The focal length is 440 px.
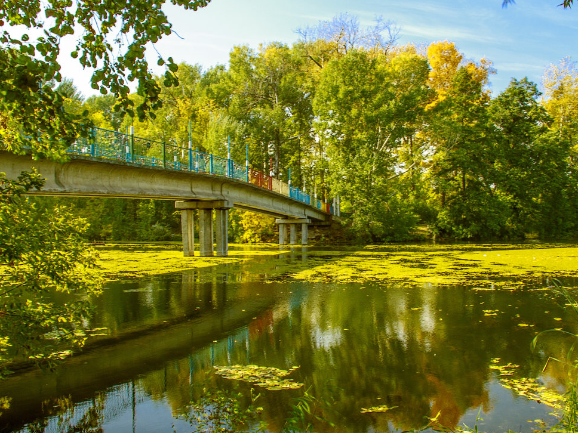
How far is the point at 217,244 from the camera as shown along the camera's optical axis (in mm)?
21535

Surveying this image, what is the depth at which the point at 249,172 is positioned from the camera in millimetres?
25029

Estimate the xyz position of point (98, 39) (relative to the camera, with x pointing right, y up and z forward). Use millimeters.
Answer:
(-1404, 1312, 3232)

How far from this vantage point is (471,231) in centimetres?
3381

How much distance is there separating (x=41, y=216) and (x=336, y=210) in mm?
36573

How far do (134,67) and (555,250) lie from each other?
23.9 metres

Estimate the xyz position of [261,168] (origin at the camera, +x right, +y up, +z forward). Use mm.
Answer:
(-2607, 4638, 42132)

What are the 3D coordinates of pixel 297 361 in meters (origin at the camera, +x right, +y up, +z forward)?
(0.10, -1.81, 5.49)

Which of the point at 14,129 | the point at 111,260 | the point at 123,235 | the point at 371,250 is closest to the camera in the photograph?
the point at 14,129

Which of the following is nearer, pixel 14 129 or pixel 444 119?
pixel 14 129

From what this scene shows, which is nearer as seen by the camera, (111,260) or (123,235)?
(111,260)

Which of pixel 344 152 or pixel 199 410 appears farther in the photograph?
pixel 344 152

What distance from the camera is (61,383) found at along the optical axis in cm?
487

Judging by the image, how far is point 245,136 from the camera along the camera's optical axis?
3871 cm

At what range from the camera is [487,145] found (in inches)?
1351

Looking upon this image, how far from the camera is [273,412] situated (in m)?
4.01

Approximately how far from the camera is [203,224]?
21.0 m

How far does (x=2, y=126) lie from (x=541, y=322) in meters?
7.98

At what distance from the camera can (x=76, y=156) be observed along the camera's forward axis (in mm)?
12586

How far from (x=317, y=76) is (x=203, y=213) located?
23.8 meters

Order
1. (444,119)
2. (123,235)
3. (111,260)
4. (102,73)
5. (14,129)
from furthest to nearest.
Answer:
(123,235), (444,119), (111,260), (14,129), (102,73)

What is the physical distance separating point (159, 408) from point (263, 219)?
31307 millimetres

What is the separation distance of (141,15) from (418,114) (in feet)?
108
